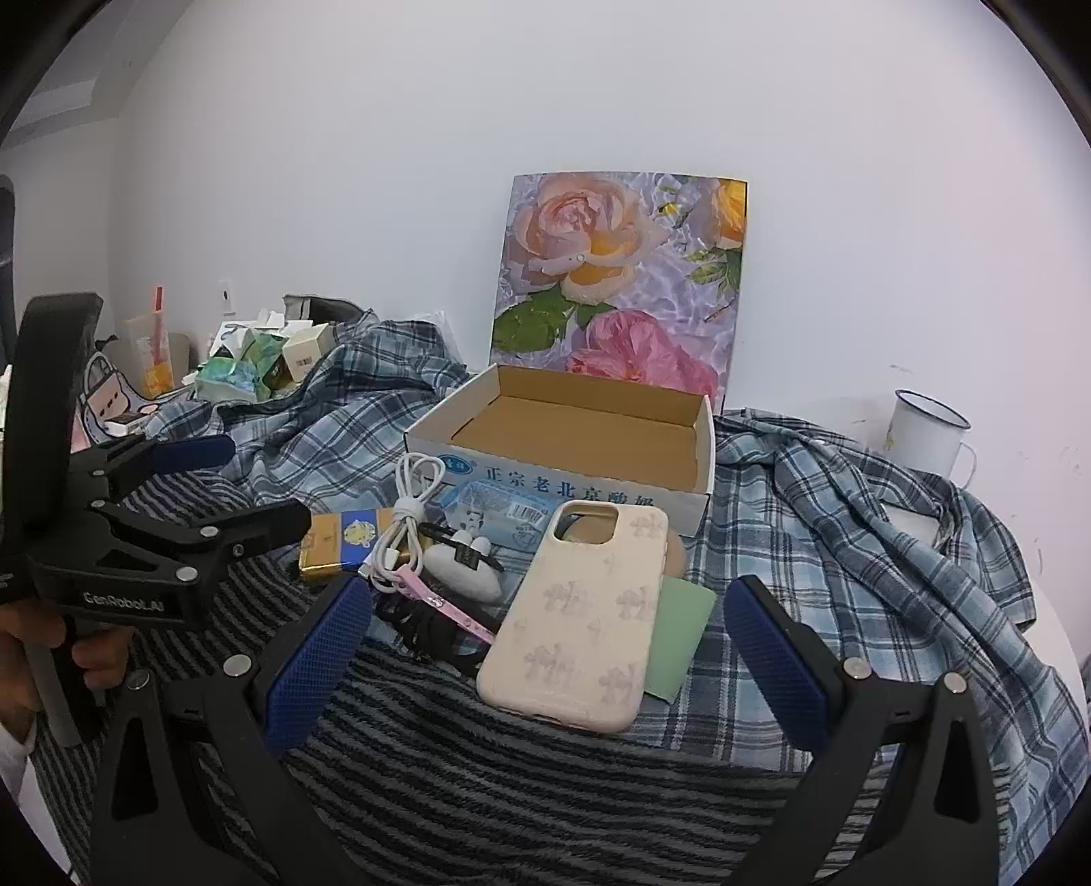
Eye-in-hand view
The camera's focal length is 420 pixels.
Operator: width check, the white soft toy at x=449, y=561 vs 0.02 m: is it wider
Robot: yes
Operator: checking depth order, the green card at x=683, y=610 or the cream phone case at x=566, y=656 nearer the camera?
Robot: cream phone case
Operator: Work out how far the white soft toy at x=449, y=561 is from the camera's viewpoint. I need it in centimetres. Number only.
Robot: 21.2
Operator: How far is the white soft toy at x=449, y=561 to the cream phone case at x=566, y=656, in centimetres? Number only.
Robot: 8.0
